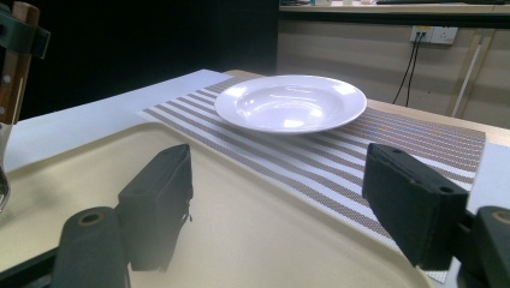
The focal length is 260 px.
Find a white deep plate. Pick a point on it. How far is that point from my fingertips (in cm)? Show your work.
Where the fingertips would meet: at (275, 159), depth ≈ 11.2 cm
White deep plate: at (296, 105), depth ≈ 41.7 cm
Ahead = object depth - fingertip depth = 41.7 - 11.2 = 30.5 cm
Right of the fingertips ≈ 5.8 cm
Down from the fingertips ≈ -6.8 cm
Straight-line distance = √(ahead² + right² + down²) = √(30.5² + 5.8² + (-6.8)²) = 31.8 cm
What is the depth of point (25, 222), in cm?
23.5
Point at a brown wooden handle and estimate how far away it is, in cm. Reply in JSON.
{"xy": [25, 12], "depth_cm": 19.2}
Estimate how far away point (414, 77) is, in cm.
129.1
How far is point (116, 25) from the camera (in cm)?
72.8
